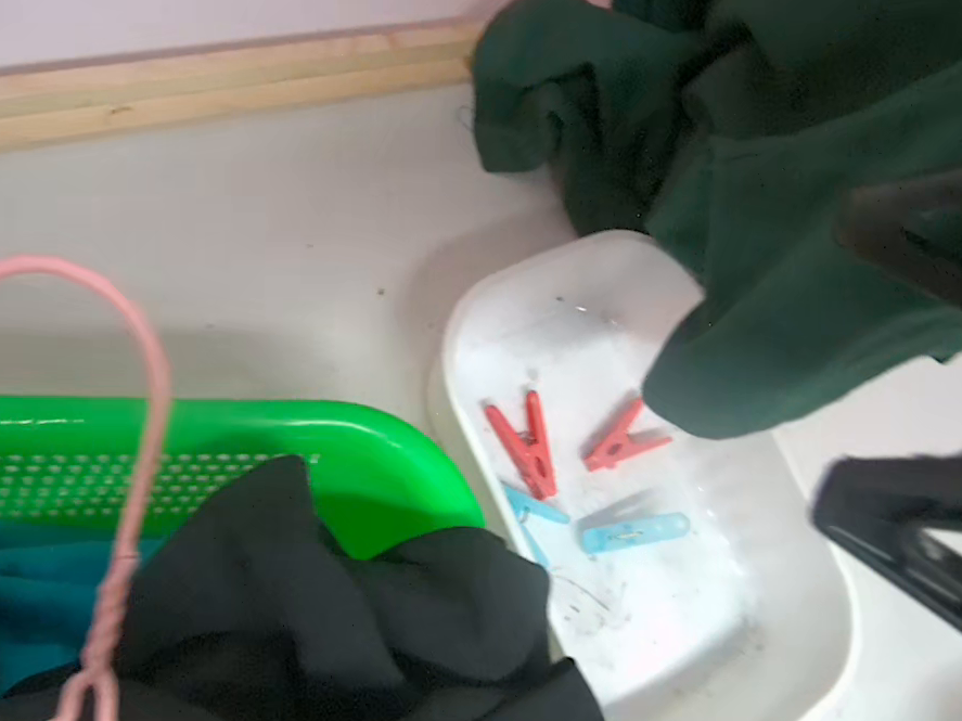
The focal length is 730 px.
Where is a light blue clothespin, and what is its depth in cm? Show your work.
Position in the image: (654, 528)
Edge pixels: (580, 543), (689, 522)
Apparent span = sqrt((689 - 580)**2 + (543 - 522)**2) = 111 px
Actual span ~ 5.9 cm
Distance from the camera = focal length * actual span / apparent span = 730 * 5.9 / 111 = 38.8 cm
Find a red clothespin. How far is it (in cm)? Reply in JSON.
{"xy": [524, 447], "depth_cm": 40.3}
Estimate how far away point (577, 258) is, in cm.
37.6
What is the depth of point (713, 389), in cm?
28.6
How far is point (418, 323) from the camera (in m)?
0.414
